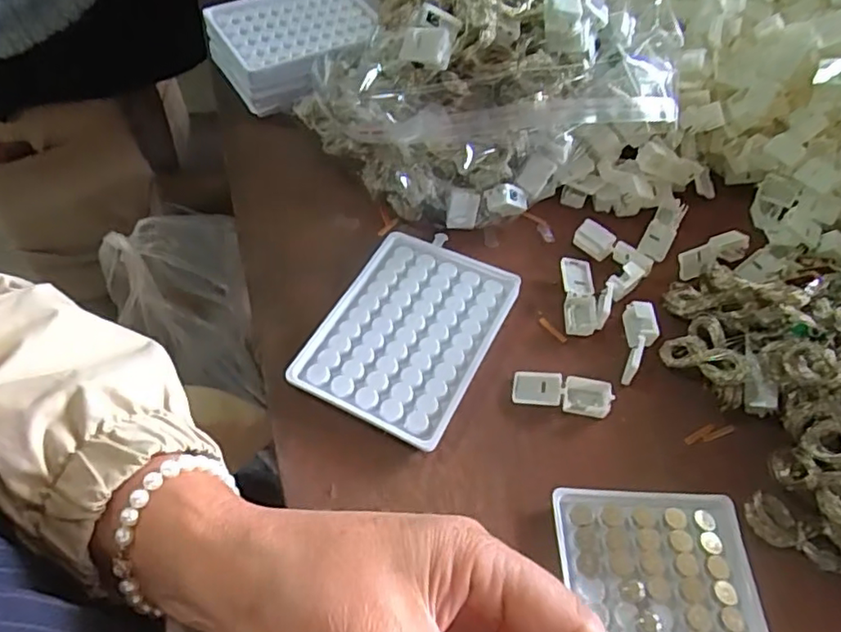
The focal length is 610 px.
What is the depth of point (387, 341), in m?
0.36
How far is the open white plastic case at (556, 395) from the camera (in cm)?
35.1
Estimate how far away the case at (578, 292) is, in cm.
39.5
